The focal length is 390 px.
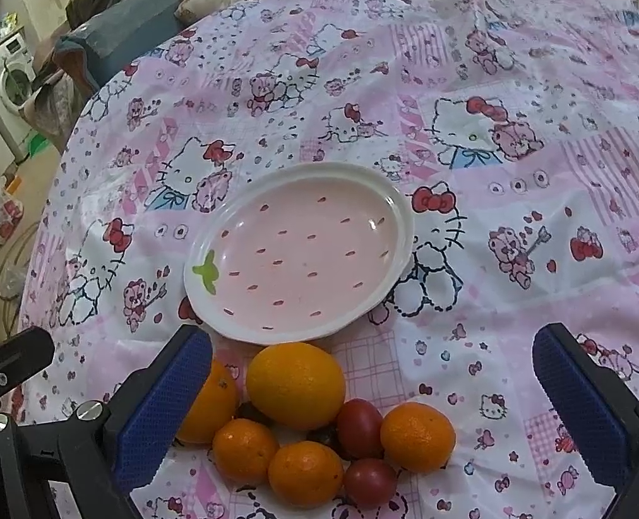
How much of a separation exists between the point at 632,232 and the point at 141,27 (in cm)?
80.9

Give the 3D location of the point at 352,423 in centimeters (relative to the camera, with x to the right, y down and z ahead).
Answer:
(1.7, 9.9, 22.0)

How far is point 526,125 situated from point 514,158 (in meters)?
0.047

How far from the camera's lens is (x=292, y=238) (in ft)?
1.176

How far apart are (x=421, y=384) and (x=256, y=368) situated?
105mm

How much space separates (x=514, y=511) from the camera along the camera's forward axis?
161mm

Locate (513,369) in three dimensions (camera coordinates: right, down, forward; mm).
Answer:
(123, 75, 225)

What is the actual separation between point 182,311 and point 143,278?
0.066 m

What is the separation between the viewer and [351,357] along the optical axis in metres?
0.267

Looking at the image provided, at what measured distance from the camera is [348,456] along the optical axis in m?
0.222

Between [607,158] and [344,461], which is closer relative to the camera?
[344,461]

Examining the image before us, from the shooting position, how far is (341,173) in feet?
1.205

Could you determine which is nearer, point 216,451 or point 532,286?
point 216,451

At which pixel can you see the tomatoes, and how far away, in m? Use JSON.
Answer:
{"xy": [360, 420], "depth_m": 0.220}

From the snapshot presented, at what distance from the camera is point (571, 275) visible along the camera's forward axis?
0.251 meters

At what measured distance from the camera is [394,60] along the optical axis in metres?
0.458

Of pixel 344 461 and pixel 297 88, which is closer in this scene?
pixel 344 461

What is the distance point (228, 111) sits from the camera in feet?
1.648
